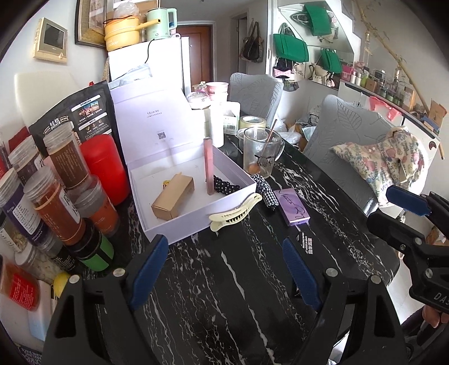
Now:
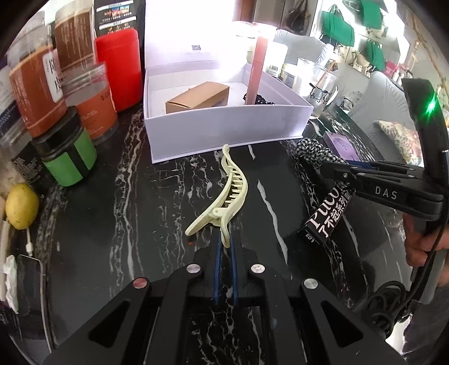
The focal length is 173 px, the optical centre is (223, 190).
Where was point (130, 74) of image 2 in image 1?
[117, 175]
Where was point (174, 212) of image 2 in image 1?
[175, 280]
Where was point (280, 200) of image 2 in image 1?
[236, 261]
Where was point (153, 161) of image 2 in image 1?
hidden
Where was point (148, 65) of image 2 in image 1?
[128, 161]
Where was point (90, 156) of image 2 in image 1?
[110, 250]
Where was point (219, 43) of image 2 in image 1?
[180, 125]
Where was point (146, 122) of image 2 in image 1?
[145, 232]
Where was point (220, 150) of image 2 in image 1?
[195, 234]
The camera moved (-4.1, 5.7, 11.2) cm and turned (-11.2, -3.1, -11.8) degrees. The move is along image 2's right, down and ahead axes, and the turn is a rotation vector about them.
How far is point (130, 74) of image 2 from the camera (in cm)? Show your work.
Same point in image 1: (117, 175)
Lens distortion: too large to triangulate
Depth by eye ≈ 21.0 cm
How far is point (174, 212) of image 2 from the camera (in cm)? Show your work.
Same point in image 1: (175, 280)
Lens distortion: too large to triangulate
Depth by eye ≈ 15.4 cm
